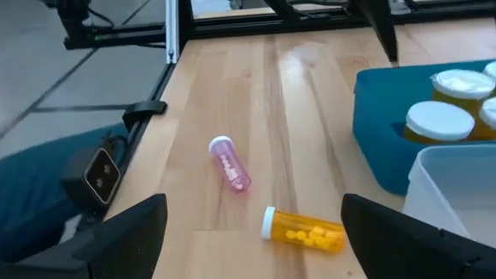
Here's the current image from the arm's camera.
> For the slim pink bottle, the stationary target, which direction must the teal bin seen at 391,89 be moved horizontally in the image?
Left
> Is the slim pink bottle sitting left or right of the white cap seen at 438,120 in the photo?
Left
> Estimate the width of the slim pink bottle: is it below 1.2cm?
No
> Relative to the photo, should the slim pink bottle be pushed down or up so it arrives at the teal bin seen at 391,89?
Up
